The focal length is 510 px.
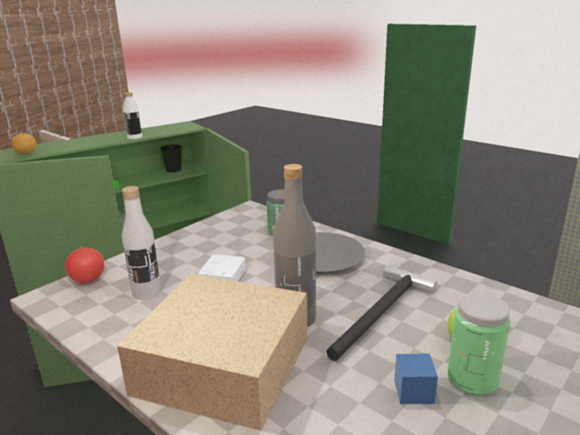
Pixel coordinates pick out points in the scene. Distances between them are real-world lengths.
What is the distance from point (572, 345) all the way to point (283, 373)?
1.653 ft

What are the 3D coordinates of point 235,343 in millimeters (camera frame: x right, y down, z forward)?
(-81, 185, 747)

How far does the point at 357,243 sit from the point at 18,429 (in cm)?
152.4

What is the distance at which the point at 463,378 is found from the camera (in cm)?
76.7

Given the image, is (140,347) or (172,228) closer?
(140,347)

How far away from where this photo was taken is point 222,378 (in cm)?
70.3

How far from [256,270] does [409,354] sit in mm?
447

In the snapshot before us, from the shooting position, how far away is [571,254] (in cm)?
186.7

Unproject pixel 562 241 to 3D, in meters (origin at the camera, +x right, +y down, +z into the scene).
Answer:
(1.006, 0.090, 1.875)

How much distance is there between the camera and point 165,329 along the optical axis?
30.78 inches

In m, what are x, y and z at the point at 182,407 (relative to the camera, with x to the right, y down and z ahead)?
(-0.160, 0.283, 0.755)

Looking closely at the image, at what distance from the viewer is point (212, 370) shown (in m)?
0.70

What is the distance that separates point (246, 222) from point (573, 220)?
122.2 centimetres

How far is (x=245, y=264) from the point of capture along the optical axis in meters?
1.14

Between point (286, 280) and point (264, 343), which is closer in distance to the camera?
point (264, 343)

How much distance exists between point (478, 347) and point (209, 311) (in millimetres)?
415

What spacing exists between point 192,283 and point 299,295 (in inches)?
7.65

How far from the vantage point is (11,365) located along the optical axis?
220.8 cm

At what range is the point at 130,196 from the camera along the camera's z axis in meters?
0.96

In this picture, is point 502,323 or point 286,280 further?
point 286,280

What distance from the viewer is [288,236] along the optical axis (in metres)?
0.86

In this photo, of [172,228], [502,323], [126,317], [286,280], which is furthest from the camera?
[172,228]

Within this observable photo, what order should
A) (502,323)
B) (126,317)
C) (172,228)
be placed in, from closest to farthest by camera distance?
1. (502,323)
2. (126,317)
3. (172,228)
